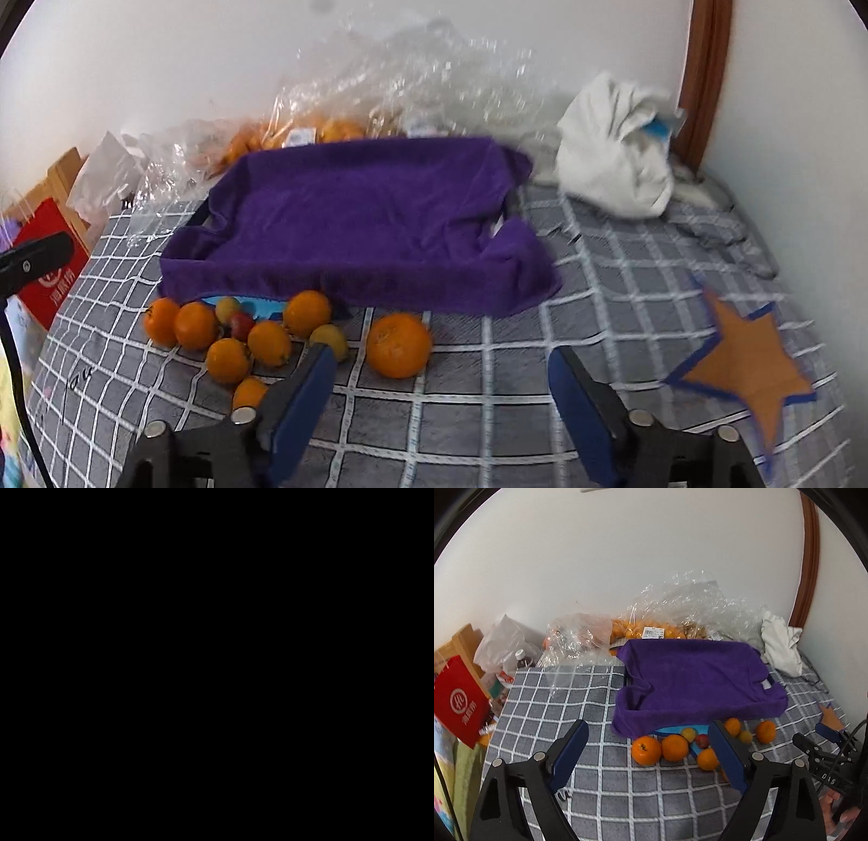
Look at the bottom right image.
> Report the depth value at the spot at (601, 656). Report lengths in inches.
14.9 in
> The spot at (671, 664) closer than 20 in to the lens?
Yes
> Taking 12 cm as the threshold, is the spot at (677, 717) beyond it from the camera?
Yes
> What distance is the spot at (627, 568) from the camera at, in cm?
40.8 cm
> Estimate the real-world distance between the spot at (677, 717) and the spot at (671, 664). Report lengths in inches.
6.1 in
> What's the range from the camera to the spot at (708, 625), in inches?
17.3 in
